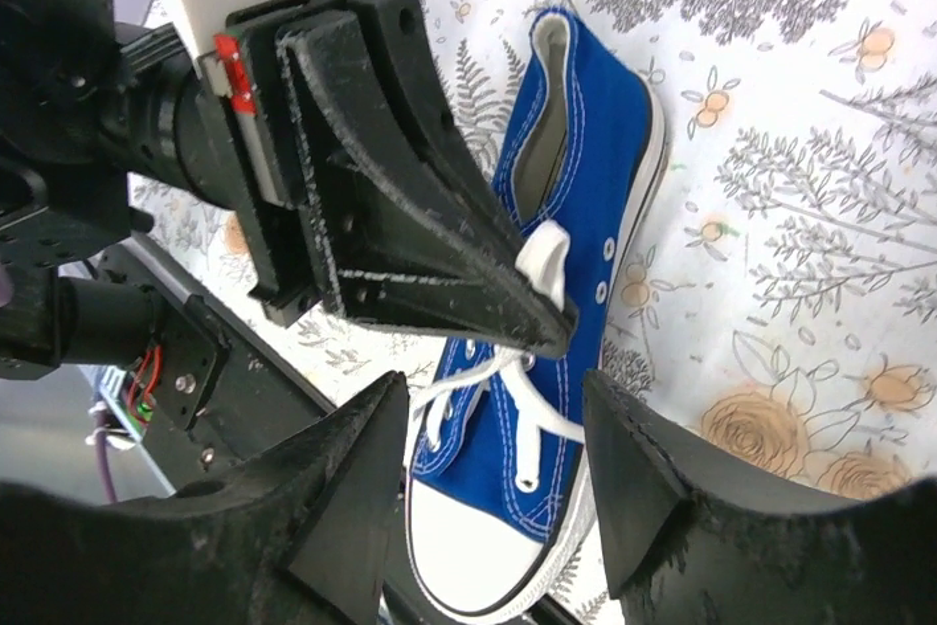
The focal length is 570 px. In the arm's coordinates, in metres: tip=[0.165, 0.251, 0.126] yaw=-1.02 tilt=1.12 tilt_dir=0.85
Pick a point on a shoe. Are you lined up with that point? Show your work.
Shoe: pixel (500, 511)
Where the gripper would land if lowered vertically: (640, 393)
Error right in the image ~ -0.046 m
Error up in the image ~ -0.048 m
Image right, in the arm's axes = (cos(yaw), sin(yaw)) = (cos(-1.02), sin(-1.02)) = (0.523, -0.852)
Image up, in the arm's axes = (-sin(yaw), cos(yaw)) = (0.852, 0.523)
Move = error right * image right + error up * image up = -0.046 * (0.523, -0.852) + (-0.048) * (0.852, 0.523) = (-0.065, 0.014) m
Target = tip + move = (0.165, 0.251) + (-0.065, 0.014) = (0.100, 0.265) m
Distance to move = sqrt((-0.065)**2 + 0.014**2) = 0.066 m
Lined up (within 0.02 m)? 0.066 >= 0.02, so no
